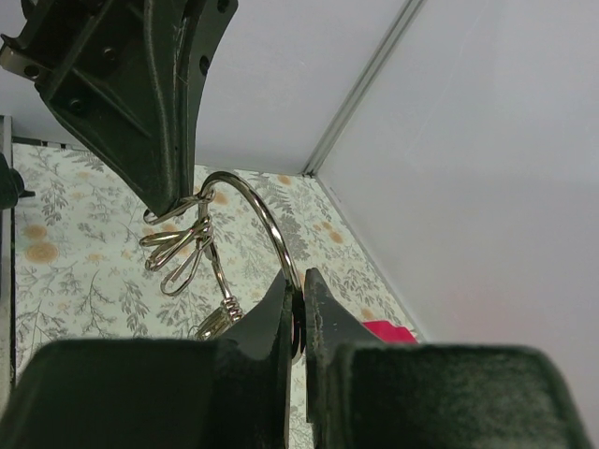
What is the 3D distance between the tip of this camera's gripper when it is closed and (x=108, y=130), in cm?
11.8

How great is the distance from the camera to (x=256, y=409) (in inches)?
1.93

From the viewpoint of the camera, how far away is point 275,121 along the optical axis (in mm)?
946

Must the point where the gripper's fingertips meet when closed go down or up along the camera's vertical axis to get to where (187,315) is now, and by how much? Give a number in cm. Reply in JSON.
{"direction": "down", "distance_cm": 11.6}

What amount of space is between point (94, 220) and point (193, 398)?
66.6 centimetres

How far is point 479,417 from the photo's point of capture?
30mm

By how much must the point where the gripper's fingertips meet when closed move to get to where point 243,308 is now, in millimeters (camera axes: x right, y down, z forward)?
(-100, 118, 480)

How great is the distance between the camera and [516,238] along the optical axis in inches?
26.85

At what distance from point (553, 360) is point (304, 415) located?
0.448 metres

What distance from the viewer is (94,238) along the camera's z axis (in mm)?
581

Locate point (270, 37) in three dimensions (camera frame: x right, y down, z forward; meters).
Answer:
(-0.070, -0.406, 0.773)

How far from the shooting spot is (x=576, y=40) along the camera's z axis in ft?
2.000

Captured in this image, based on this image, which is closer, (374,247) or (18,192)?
(18,192)

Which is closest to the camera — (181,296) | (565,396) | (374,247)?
(565,396)

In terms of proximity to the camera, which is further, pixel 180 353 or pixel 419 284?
pixel 419 284

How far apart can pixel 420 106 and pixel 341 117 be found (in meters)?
0.240

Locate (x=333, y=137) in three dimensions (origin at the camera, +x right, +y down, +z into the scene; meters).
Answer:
(0.088, -0.262, 1.048)

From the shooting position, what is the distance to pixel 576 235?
1.999 ft

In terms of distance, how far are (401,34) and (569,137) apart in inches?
18.15

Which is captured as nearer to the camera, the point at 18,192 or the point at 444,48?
the point at 18,192

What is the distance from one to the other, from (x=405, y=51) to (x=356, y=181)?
33.8cm

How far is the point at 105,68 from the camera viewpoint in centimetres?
17.5

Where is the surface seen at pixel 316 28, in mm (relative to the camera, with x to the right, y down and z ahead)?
(31, -441, 801)

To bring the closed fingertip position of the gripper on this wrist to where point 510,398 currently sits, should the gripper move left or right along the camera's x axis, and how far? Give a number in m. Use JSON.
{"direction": "right", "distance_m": 0.018}

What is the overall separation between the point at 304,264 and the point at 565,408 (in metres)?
0.757

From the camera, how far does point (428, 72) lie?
0.825 meters

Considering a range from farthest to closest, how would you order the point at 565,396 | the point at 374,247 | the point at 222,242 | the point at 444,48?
1. the point at 374,247
2. the point at 444,48
3. the point at 222,242
4. the point at 565,396
